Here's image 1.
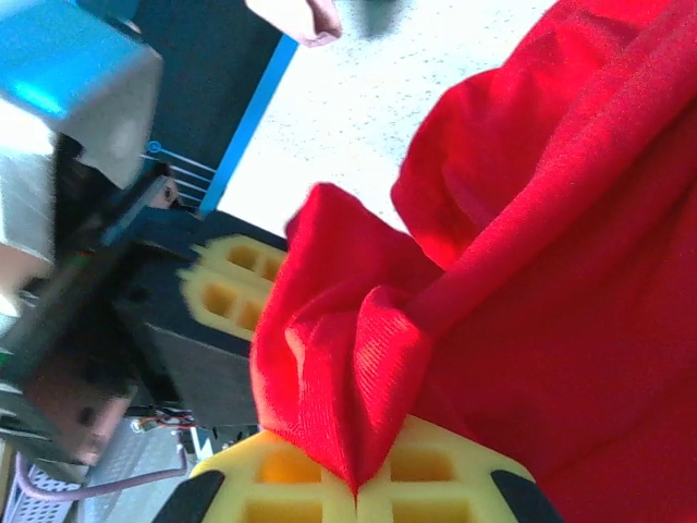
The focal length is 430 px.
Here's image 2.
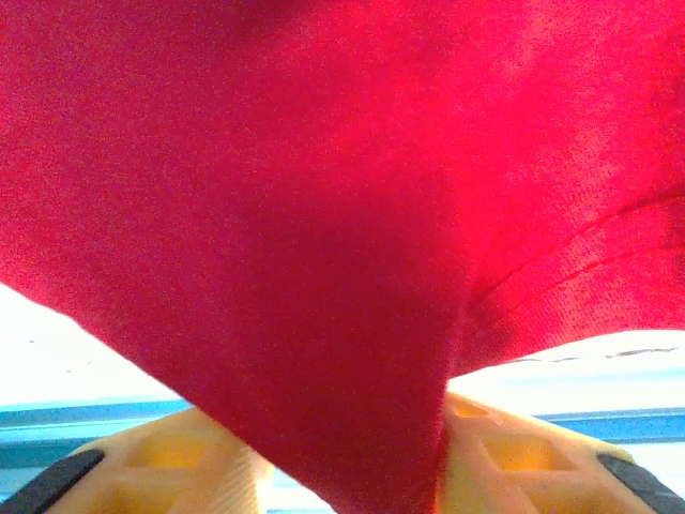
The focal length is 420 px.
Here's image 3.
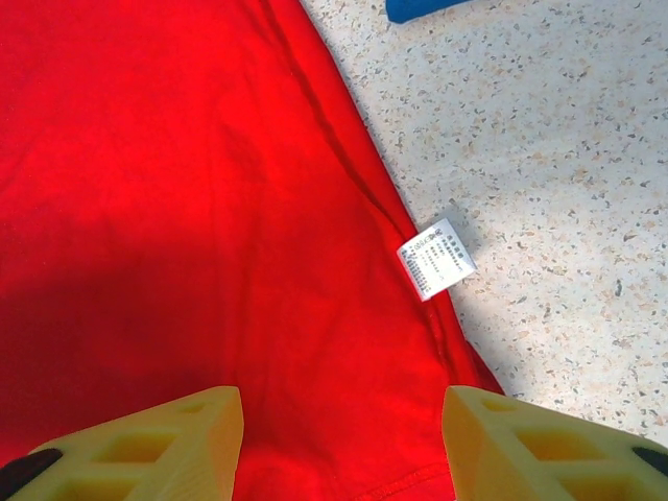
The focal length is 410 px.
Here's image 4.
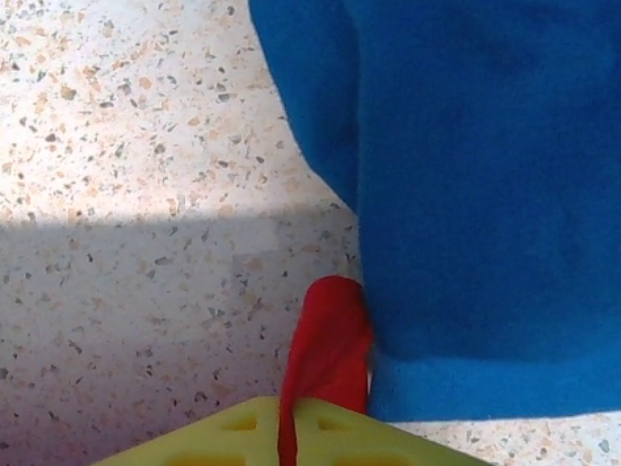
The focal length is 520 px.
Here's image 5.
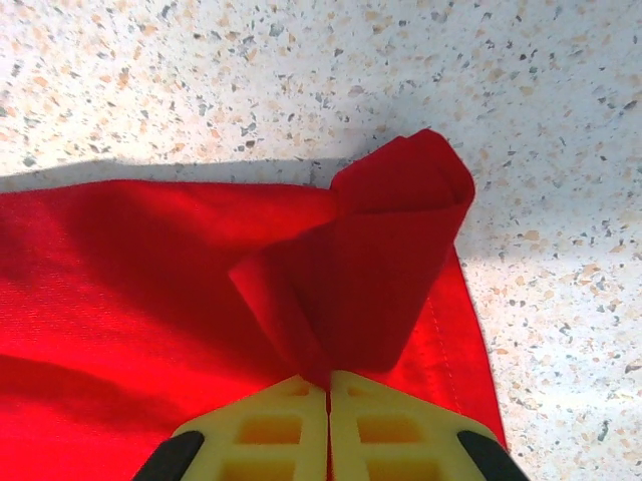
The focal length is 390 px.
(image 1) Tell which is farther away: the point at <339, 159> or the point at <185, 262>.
The point at <339, 159>, by depth.
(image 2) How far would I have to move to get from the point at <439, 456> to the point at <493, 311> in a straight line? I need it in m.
Just about 0.029 metres.
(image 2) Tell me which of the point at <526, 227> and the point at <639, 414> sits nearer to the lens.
The point at <526, 227> is in front.
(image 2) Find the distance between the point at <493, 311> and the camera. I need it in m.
Roughly 0.076 metres.
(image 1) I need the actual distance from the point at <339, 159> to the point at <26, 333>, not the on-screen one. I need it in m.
Somewhere around 0.334 metres.
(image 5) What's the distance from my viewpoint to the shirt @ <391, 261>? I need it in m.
I'd say 0.116 metres.
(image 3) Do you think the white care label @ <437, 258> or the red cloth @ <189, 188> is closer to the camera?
The white care label is nearer.
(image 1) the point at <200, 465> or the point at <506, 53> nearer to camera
The nearer one is the point at <200, 465>.
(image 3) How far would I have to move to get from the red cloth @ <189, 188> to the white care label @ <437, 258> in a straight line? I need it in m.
0.166 metres
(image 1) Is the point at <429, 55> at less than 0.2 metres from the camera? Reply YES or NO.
NO
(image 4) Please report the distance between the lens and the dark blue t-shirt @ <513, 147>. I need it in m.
About 0.098 metres from the camera.
